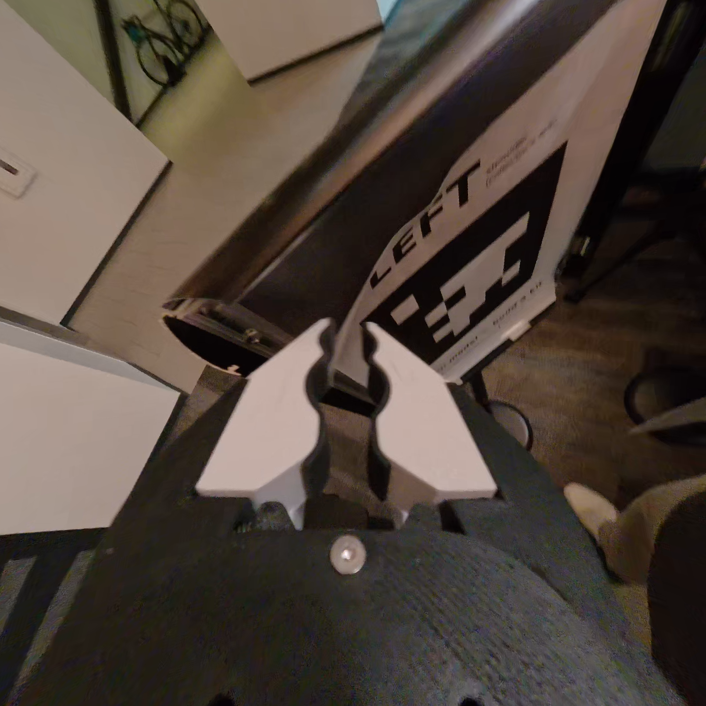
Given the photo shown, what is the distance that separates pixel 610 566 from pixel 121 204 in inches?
198.45

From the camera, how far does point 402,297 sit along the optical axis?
0.594ft

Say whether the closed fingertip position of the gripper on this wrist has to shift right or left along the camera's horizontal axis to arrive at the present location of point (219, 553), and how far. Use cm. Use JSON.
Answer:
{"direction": "left", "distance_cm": 2.3}

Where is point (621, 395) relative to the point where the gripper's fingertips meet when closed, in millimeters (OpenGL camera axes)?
(903, -156, -845)

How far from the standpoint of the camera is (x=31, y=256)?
3124 mm

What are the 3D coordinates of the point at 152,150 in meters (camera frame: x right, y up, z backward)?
(-2.548, 2.576, -3.762)

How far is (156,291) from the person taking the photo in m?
2.77

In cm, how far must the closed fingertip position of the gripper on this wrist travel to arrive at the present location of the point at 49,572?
64.9

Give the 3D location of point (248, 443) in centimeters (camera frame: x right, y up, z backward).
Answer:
(-2.6, -2.3, -7.4)

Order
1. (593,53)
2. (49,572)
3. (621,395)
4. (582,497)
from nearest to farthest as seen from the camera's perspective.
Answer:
(593,53)
(49,572)
(582,497)
(621,395)

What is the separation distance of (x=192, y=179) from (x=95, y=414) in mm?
3032

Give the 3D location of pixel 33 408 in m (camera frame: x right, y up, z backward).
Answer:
(-1.489, -0.258, -1.381)

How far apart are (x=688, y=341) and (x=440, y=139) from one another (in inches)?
53.75

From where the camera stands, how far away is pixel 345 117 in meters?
2.46

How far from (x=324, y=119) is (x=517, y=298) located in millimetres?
3084

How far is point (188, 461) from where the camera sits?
0.230 ft

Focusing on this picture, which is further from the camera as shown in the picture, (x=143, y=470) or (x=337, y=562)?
(x=143, y=470)

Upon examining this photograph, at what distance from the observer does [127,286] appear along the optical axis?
10.161 ft

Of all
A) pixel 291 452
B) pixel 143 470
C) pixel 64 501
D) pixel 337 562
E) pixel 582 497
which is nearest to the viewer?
pixel 337 562

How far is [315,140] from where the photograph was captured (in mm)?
2533

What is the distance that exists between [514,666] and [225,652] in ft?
0.13

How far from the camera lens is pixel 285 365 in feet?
0.34

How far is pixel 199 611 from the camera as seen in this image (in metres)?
0.04

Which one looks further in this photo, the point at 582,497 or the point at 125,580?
the point at 582,497

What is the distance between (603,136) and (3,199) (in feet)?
15.30

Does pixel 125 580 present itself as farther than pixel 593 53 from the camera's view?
No

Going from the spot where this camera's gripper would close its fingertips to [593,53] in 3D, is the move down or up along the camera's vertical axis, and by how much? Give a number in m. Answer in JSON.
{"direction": "up", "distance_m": 0.113}
